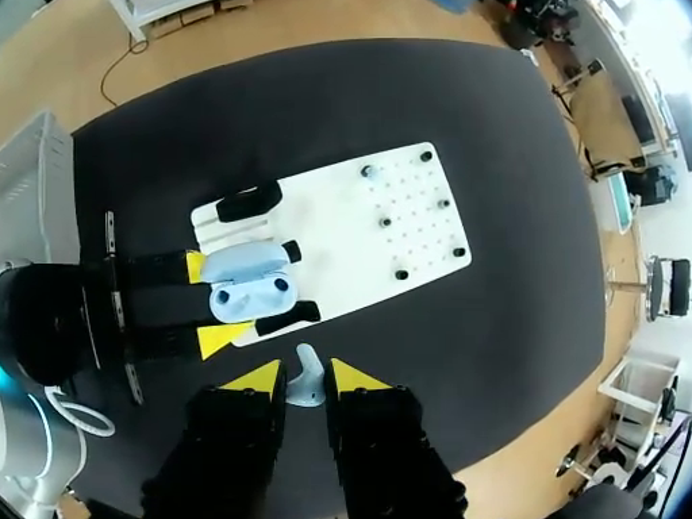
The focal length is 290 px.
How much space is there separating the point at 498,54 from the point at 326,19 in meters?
1.169

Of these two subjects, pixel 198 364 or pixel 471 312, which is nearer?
pixel 198 364

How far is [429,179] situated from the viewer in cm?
32.4

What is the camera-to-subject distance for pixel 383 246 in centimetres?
31.2

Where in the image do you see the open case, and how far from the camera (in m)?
[245, 284], 0.149 m

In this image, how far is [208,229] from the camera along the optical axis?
10.92 inches

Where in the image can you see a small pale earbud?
(306, 387)

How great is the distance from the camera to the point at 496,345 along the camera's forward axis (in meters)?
0.347

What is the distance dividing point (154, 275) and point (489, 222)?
0.373 meters

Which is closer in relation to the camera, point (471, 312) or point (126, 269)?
point (126, 269)

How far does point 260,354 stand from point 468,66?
51.3 centimetres

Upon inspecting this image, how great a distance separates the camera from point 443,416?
0.334m

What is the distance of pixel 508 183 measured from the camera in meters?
0.356

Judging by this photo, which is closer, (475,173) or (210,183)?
(210,183)

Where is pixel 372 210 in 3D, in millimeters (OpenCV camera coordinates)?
(29, -54, 310)

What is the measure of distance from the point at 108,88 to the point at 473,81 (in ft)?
5.305

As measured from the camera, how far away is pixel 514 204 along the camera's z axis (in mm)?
356

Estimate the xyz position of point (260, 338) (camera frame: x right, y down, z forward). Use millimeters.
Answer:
(-90, 85, 287)

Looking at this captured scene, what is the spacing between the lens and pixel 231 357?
0.286 meters
